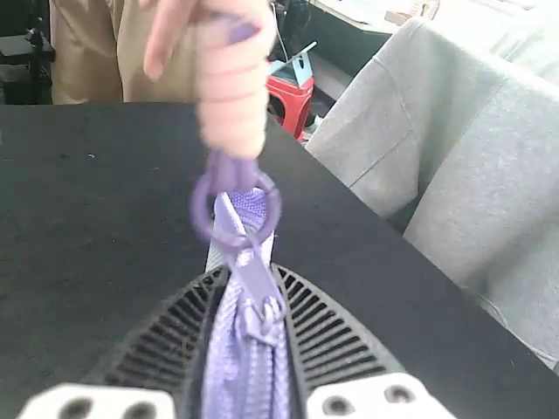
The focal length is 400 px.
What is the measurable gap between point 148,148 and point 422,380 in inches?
17.44

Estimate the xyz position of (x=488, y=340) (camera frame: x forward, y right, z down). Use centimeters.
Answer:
(44.4, 24.0, 15.2)

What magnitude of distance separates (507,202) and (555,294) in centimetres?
15.3

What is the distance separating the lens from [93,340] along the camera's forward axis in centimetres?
32.6

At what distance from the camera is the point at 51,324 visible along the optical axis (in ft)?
1.076

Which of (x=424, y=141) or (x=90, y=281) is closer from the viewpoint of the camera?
(x=90, y=281)

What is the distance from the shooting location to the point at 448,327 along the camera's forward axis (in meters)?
0.443

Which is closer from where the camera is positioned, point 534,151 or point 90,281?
point 90,281

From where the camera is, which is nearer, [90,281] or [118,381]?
[118,381]

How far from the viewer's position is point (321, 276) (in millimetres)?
455

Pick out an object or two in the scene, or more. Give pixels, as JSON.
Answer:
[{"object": "peach-pink ribbed charm", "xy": [231, 84]}, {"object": "purple plastic ring", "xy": [234, 205]}]

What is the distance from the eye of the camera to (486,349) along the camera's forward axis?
0.433 meters

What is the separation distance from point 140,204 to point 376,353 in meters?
0.419

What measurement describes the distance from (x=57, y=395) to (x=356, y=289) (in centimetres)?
40.8

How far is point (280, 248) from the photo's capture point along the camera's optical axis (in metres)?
0.472

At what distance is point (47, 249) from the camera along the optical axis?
385 mm

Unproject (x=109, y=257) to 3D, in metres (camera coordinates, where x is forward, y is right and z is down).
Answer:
(0.396, -0.164, 0.053)

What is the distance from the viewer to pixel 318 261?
47.1cm
